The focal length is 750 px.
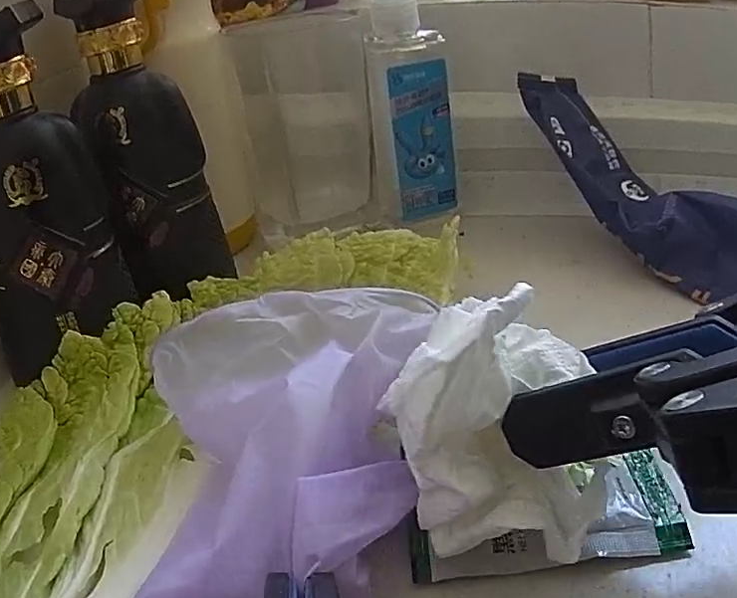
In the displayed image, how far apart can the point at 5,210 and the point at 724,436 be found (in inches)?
9.45

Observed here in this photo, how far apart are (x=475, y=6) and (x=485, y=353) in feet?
0.901

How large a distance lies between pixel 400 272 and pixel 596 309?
83 mm

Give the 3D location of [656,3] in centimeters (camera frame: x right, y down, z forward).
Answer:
(15.9, -16.5, 35.4)

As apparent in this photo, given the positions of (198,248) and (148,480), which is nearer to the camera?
(148,480)

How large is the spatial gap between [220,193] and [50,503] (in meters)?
0.176

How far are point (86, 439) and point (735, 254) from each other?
26.7 cm

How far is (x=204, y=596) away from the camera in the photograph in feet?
0.494

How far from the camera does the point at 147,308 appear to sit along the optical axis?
28.4cm

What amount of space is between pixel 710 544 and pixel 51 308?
241mm

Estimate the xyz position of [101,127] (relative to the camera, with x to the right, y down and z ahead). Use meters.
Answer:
(-0.108, -0.073, 0.281)

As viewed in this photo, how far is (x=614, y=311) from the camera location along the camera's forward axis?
11.42 inches

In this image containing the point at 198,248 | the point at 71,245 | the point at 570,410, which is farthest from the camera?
the point at 198,248

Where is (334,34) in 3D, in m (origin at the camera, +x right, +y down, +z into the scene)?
(-0.016, -0.137, 0.357)

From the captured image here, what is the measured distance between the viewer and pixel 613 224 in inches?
12.48

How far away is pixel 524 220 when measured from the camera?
375 millimetres

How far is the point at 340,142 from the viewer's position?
371 millimetres

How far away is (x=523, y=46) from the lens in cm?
37.2

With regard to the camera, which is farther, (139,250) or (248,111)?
(248,111)

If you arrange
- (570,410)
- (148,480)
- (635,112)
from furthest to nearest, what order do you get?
(635,112) → (148,480) → (570,410)

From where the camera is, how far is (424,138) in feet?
1.171

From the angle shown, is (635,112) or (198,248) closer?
(198,248)

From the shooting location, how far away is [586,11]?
1.173ft
